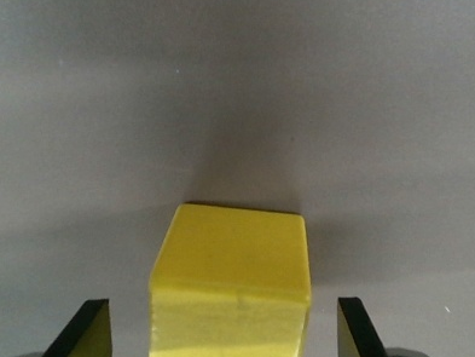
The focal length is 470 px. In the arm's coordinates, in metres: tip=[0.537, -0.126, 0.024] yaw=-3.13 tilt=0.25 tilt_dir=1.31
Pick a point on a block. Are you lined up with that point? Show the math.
Block: at (230, 316)
Spot straight below the gripper: (223, 314)
Gap right in the image ~ 0.004 m
Gap up in the image ~ 0.013 m
Image right, in the arm's axes = (cos(yaw), sin(yaw)) = (cos(-3.13), sin(-3.13)) = (-1.000, -0.012)
Image up, in the arm's axes = (-sin(yaw), cos(yaw)) = (0.012, -1.000)
Move = gap right * image right + gap up * image up = 0.004 * (-1.000, -0.012) + 0.013 * (0.012, -1.000) = (-0.004, -0.013) m
Goal = tip + move = (0.537, -0.126) + (-0.004, -0.013) = (0.533, -0.139) m
Distance to move = sqrt((-0.004)**2 + (-0.013)**2) = 0.014 m
Lined up (within 0.02 m)? 0.014 < 0.02, so yes
